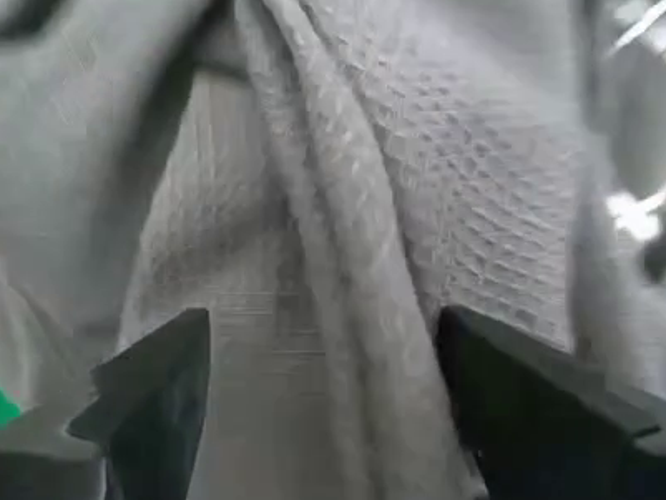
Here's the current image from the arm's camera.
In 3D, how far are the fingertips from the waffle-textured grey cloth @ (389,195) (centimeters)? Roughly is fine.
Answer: 3 centimeters
